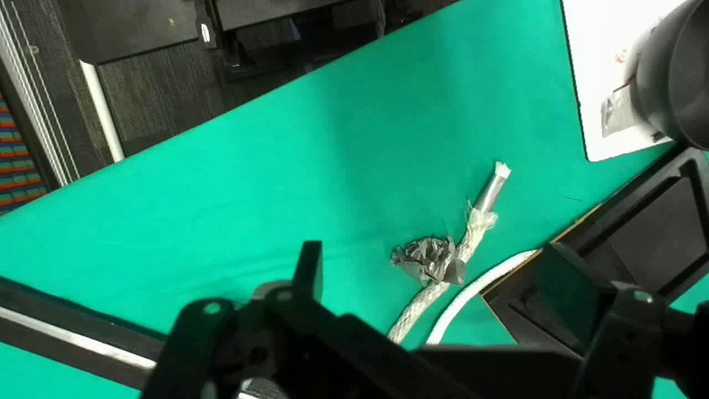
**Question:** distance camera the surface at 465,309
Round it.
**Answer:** 50 centimeters.

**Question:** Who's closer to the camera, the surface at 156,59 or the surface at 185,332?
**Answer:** The surface at 185,332.

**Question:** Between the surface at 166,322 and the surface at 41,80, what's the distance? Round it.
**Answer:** 120 centimeters.

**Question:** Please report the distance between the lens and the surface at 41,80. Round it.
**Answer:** 127 centimeters.

